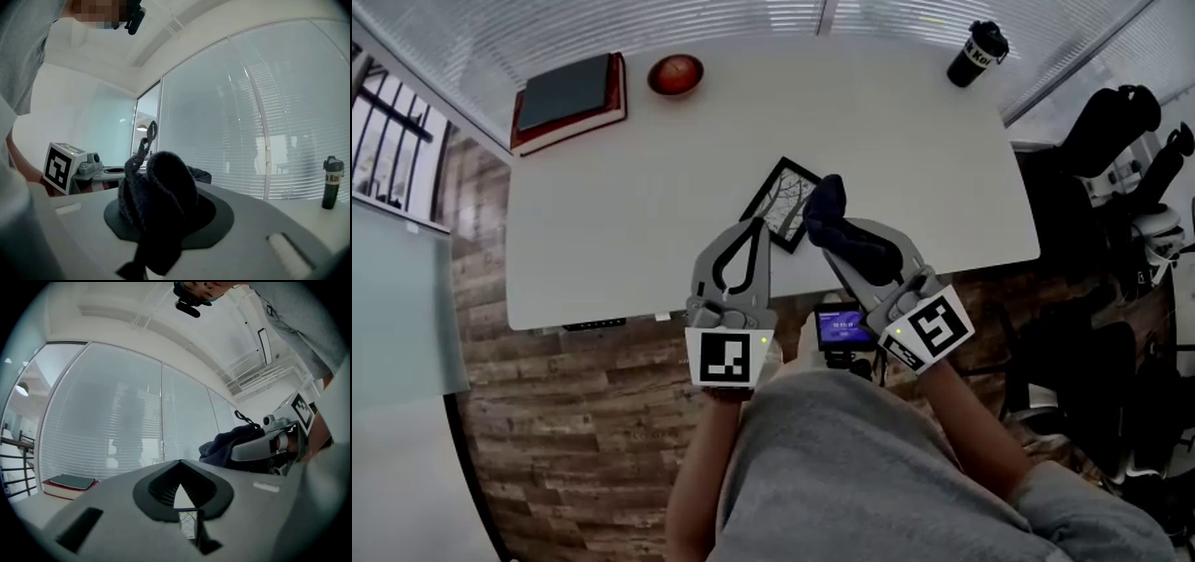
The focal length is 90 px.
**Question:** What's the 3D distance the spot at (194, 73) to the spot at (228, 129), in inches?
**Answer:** 29.0

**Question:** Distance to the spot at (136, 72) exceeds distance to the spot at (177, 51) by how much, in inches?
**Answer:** 33.4

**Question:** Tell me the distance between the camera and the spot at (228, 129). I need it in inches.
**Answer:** 24.8

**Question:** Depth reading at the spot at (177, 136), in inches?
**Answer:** 38.4

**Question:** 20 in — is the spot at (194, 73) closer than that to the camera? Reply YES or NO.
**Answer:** NO

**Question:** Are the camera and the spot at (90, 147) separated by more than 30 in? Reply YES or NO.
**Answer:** YES

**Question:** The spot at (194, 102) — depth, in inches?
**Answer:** 34.2

